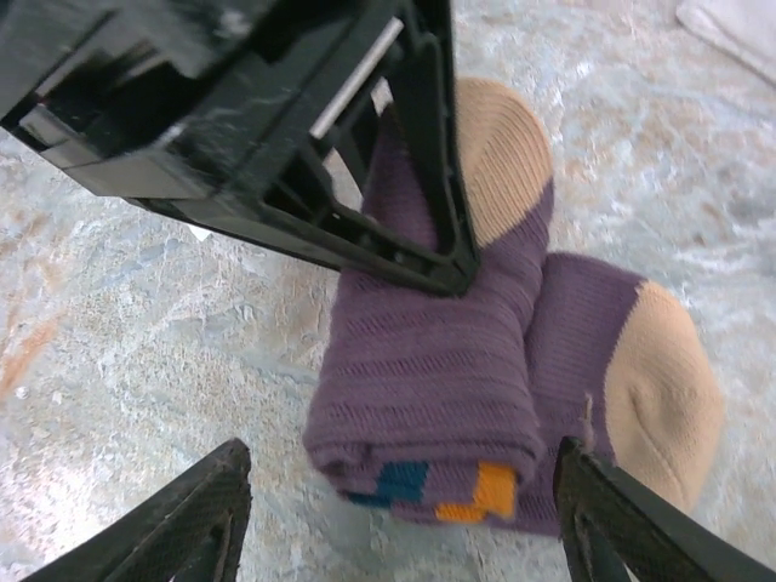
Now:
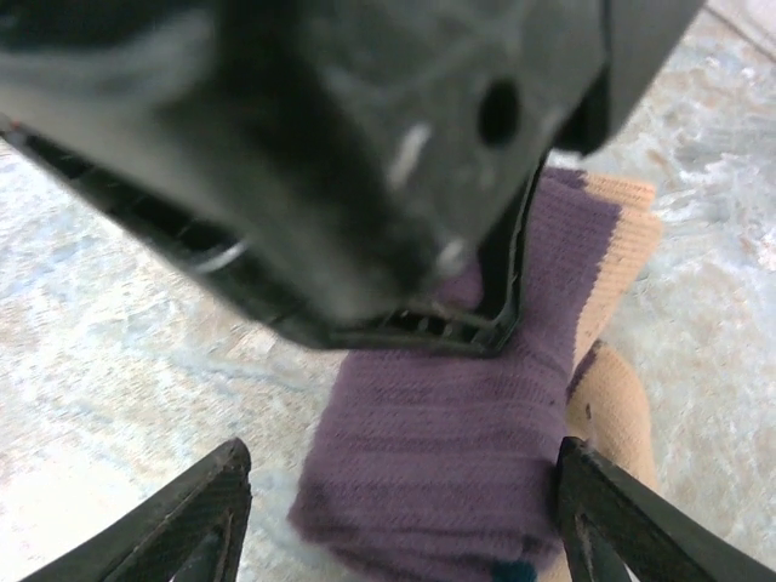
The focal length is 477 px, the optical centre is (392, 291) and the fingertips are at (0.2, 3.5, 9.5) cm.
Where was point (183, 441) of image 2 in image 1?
[250, 440]
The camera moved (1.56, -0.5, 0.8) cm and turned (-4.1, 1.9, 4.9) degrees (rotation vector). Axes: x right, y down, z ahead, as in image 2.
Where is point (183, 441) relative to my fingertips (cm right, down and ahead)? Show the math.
Match in image 1: (250, 440)
Lens distortion: small
Corrected for the turn = (250, 440) rotated by (4.1, -1.9, -4.9) degrees = (247, 417)
Disparity in x = 247 − 183 = 64 px
Pixels from centre = 247 − 392 = -145 px
Depth = (focal length × move right − pixels from centre × move ahead) / disparity = (477 × 1.56 − (-145) × 0.8) / 64 = (744.12 − (-116)) / 64 = 860.12 / 64 = 13.4 cm
Right of the camera = (x − centre x) × depth / focal length = (183 − 392) × 13.4 / 477 = -5.9 cm
Down from the camera = (y − centre y) × depth / focal length = (441 − 291) × 13.4 / 477 = 4.2 cm
From the fingertips = (right, down, depth) − fingertips = (-5.9, 4.2, 13.4) − (0.2, 3.5, 9.5) = (-6.1, 0.7, 3.9) cm
Between the fingers? no
